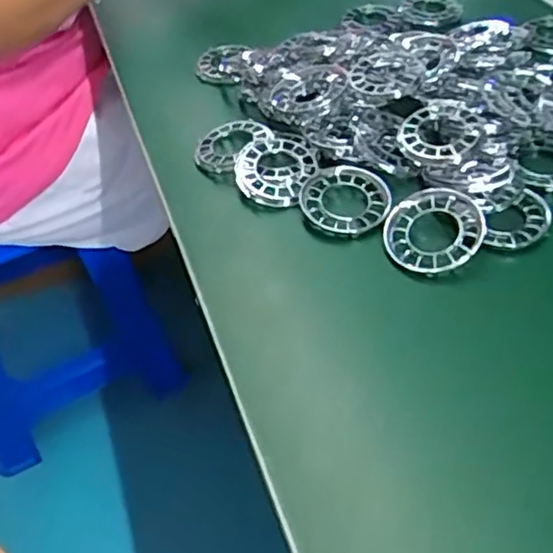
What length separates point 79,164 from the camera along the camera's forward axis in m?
0.771

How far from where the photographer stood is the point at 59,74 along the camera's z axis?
2.557 feet

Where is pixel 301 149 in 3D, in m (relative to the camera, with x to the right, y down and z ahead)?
(0.018, -0.090, 0.470)

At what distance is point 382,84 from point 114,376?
0.873 m

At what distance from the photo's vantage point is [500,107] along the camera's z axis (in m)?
0.456

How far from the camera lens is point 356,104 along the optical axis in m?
0.486

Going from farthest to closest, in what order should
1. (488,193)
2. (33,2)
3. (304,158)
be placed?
(33,2), (304,158), (488,193)

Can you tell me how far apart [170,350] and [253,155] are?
2.579 feet

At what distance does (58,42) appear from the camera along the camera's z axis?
0.781 meters

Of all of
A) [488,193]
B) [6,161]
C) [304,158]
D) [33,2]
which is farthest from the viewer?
[6,161]

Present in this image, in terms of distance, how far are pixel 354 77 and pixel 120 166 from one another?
413 mm

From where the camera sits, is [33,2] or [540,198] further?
[33,2]

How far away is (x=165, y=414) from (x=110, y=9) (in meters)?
0.714

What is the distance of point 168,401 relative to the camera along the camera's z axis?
3.931 feet

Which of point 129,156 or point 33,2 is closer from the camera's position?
point 33,2

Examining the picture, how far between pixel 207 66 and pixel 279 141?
165mm

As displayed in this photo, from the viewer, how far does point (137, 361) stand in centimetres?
120.1

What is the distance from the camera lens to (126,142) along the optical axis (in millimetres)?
817

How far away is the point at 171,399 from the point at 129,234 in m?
0.385

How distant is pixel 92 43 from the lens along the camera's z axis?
0.783m

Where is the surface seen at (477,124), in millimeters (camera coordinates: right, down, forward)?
(138, -104, 452)

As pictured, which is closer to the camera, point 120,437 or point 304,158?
point 304,158

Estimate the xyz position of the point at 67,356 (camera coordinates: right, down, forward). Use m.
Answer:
(-0.378, 0.145, 1.206)
